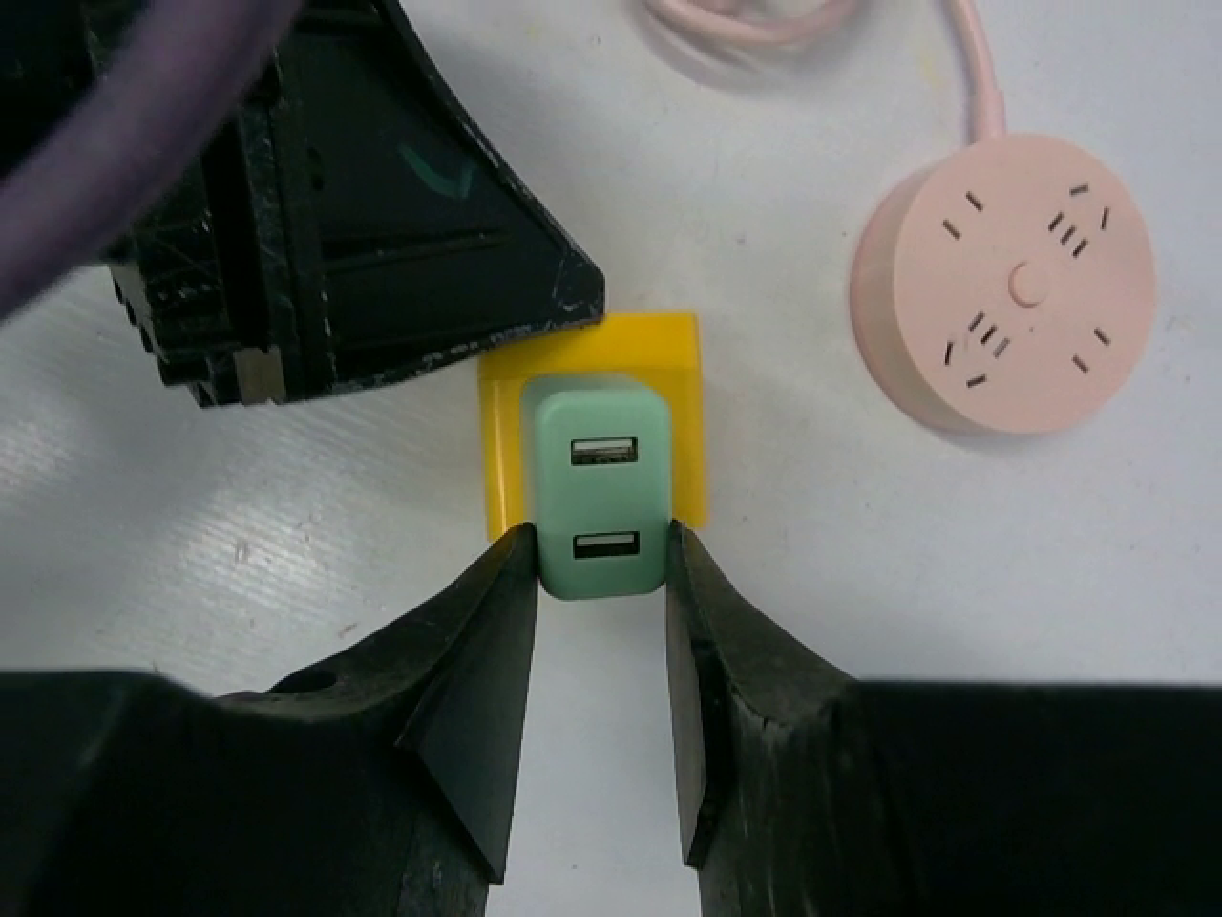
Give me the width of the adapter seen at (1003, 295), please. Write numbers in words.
Ten centimetres.

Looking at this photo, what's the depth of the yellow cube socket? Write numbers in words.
Nineteen centimetres.

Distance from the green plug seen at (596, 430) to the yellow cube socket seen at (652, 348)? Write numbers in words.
Six centimetres.

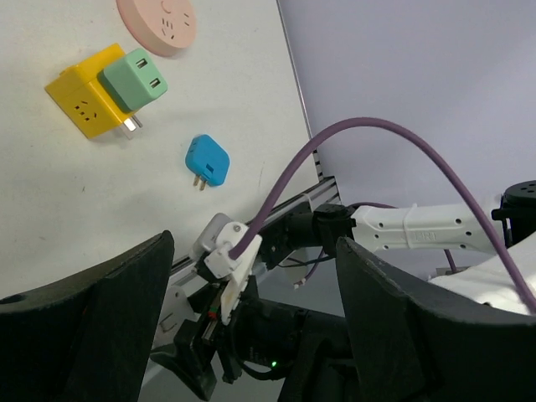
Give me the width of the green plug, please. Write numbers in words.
Five centimetres.

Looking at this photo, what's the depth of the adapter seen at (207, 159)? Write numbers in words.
Forty-five centimetres.

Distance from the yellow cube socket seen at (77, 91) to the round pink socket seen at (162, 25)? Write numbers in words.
Sixteen centimetres.

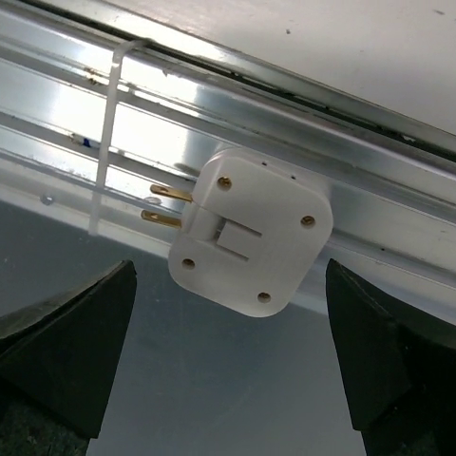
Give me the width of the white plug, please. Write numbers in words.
Six centimetres.

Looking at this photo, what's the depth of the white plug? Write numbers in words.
Fifteen centimetres.

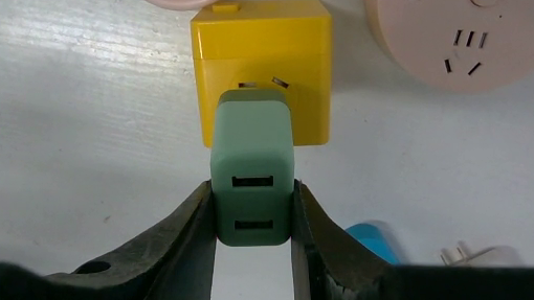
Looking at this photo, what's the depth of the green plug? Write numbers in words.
Thirteen centimetres.

